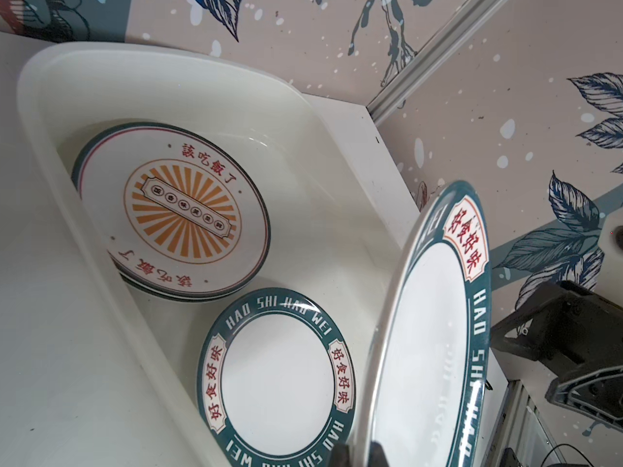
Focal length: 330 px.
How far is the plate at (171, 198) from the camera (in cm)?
30.6
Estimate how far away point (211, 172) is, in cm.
37.2
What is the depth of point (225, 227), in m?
0.36
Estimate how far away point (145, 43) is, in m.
0.40
